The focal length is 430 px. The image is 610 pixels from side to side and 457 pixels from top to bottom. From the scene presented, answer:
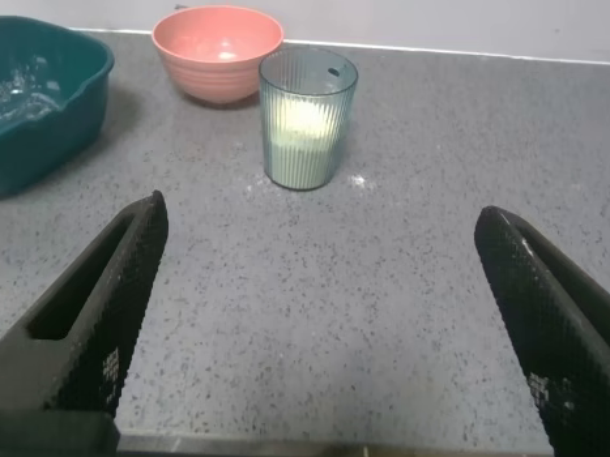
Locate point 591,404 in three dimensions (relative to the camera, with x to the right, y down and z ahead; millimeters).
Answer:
(50, 31, 75)

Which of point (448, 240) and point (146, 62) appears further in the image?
point (146, 62)

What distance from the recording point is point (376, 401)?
0.283m

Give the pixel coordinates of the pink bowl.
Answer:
(218, 52)

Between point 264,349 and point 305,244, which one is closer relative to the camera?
point 264,349

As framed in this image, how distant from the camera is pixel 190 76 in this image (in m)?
0.446

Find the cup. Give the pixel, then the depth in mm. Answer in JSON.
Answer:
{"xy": [308, 119], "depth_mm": 350}

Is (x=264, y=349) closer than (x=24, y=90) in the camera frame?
Yes

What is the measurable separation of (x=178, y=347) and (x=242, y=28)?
41.3 centimetres

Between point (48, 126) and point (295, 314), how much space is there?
0.858 feet

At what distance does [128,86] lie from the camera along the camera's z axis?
20.54 inches

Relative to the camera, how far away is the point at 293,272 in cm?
34.9

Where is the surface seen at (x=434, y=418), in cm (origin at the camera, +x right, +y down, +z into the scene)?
(8.4, 12.4, 27.8)

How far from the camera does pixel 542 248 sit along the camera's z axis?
9.9 cm

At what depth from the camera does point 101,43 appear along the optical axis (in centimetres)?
41.7

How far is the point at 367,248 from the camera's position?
0.373m

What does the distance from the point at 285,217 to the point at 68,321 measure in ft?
1.031

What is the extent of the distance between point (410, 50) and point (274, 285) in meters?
0.474

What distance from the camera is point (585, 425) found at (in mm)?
76
